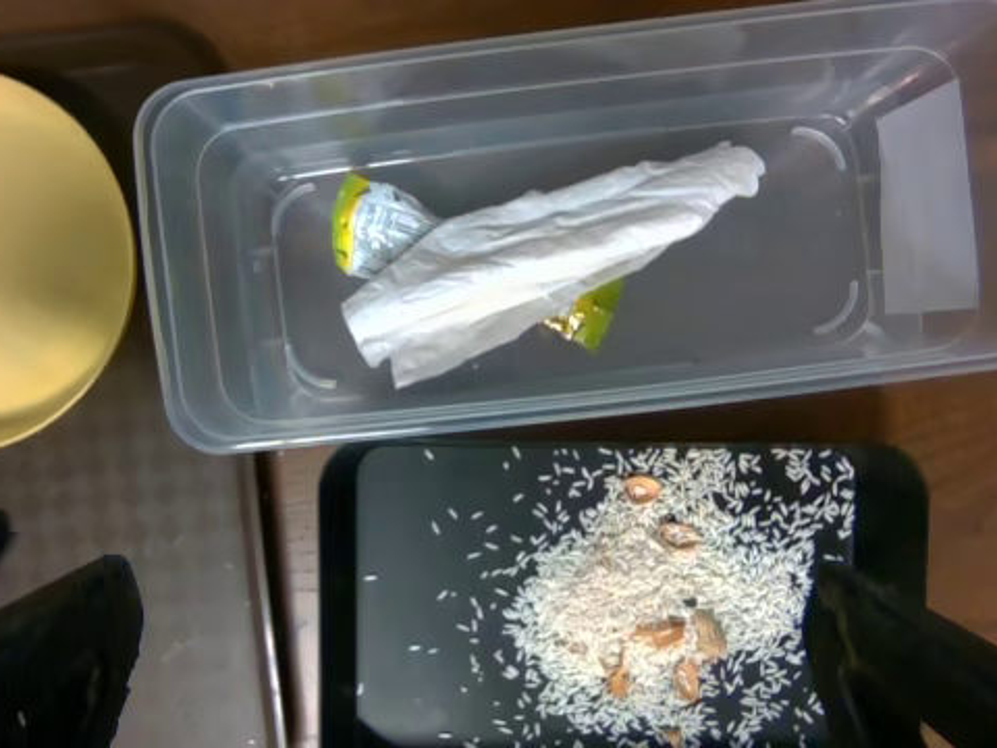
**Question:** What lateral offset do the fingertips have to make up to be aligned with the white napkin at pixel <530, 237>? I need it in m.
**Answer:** 0.028 metres right, approximately.

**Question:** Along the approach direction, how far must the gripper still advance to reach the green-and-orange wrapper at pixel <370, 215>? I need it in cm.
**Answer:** Around 23.9 centimetres to go.

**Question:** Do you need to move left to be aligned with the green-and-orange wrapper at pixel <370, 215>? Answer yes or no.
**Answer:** Yes

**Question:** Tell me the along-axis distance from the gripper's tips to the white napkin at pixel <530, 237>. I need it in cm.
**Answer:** Roughly 22.2 centimetres ahead of the tips.

